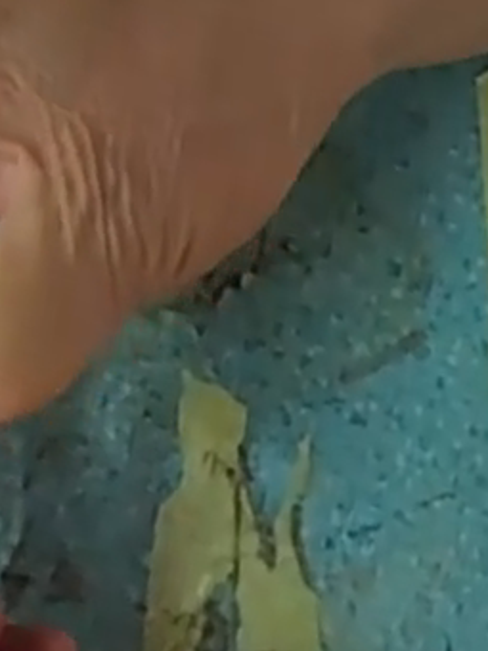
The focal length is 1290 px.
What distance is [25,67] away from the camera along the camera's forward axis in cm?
19.5

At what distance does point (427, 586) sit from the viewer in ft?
0.90

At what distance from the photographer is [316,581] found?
0.895 ft

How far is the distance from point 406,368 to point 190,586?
0.07 metres

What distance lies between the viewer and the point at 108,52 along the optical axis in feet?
0.64

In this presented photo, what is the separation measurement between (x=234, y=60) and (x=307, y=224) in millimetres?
86

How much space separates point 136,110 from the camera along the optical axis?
195mm

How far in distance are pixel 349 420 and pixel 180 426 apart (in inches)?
1.42

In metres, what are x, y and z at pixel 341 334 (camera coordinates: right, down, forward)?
(0.021, 0.002, 0.282)

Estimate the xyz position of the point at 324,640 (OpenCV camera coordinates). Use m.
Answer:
(0.017, 0.065, 0.271)

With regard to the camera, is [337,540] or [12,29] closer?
[12,29]

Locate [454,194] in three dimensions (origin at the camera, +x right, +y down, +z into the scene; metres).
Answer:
(0.047, -0.029, 0.286)

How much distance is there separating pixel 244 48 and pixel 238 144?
0.051 feet

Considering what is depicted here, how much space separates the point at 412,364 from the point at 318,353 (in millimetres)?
20

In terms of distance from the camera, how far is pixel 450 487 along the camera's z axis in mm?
276

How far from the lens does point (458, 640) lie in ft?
0.89

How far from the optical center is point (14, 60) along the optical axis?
7.71 inches

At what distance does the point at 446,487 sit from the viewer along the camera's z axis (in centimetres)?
27.6

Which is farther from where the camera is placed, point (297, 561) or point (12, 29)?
point (297, 561)
